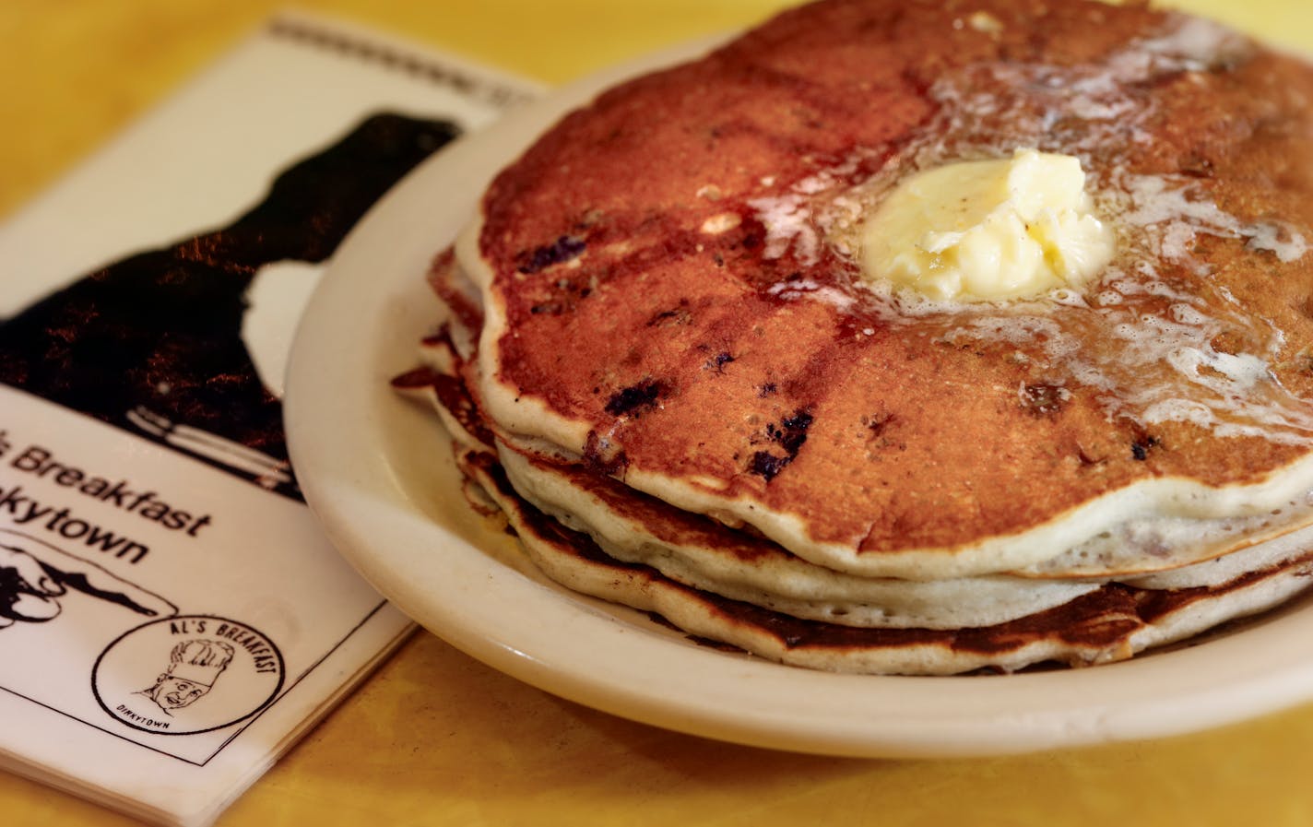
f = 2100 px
sensor-to-pat of butter distance	355 millimetres
depth at the spot at <557, 508>	359 millimetres
the spot at <1238, 555> depth from viewpoint	332 millimetres
distance camera to the spot at <301, 212>	485 millimetres
